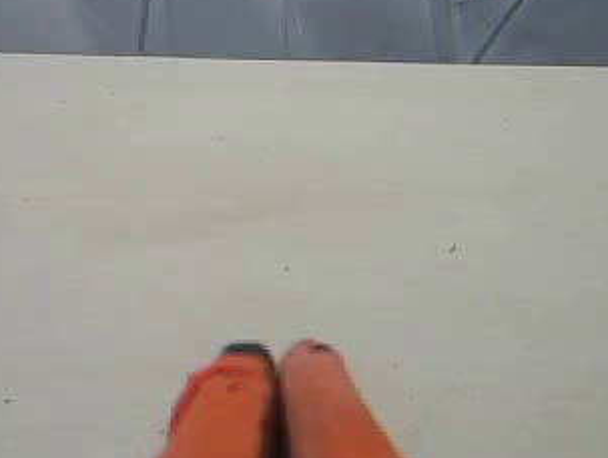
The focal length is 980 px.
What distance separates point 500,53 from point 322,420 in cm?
76.5

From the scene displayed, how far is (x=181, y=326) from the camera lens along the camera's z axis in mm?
438

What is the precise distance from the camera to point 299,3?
0.798 meters

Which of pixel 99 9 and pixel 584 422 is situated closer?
pixel 584 422

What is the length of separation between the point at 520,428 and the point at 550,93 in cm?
31.9

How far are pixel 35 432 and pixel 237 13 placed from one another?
49.3 cm

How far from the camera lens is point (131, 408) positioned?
1.293 feet

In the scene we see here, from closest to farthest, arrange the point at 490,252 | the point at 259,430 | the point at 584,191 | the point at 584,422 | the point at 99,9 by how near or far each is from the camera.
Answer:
the point at 259,430 → the point at 584,422 → the point at 490,252 → the point at 584,191 → the point at 99,9

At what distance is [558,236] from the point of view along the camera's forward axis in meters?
0.509

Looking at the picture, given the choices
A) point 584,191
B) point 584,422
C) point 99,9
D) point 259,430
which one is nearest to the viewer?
point 259,430

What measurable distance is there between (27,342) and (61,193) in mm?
123

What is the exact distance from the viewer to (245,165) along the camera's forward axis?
56.1 centimetres

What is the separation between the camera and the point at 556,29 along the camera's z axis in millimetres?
812

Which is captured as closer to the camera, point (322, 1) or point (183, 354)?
point (183, 354)

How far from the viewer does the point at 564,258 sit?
492 millimetres

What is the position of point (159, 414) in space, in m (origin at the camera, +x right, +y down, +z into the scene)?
(-0.057, 0.072, 0.393)

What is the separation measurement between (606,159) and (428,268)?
0.529 feet

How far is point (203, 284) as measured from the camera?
0.465m

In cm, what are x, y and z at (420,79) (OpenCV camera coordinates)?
(7.9, -10.2, 67.0)

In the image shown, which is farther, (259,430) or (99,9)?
(99,9)

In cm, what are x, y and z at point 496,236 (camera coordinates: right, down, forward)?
(9.8, 0.3, 50.7)

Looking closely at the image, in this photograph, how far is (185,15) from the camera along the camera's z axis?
2.624ft

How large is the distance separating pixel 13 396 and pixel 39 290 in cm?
7.0
